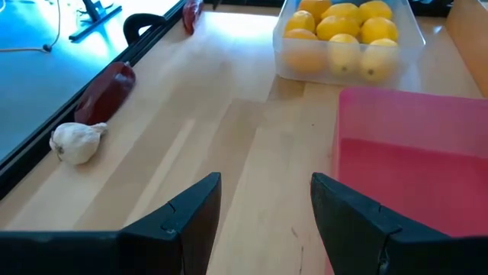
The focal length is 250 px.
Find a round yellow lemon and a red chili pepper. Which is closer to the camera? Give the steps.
Round yellow lemon: at (378, 29), depth ~ 37.2 cm
Red chili pepper: at (107, 92), depth ~ 33.1 cm
Depths: 33.1 < 37.2
Closer: red chili pepper
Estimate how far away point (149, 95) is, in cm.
36.2
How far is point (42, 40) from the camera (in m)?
2.421
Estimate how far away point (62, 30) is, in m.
2.537
